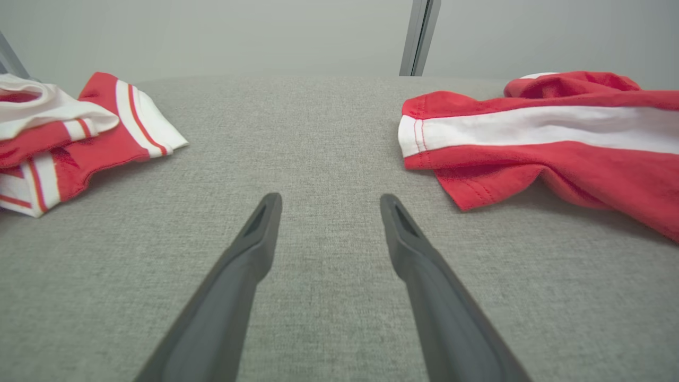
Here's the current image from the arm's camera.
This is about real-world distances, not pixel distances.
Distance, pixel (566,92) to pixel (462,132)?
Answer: 3.9 in
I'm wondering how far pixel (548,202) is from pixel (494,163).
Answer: 2.1 in
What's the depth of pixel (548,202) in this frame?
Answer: 6.8 in
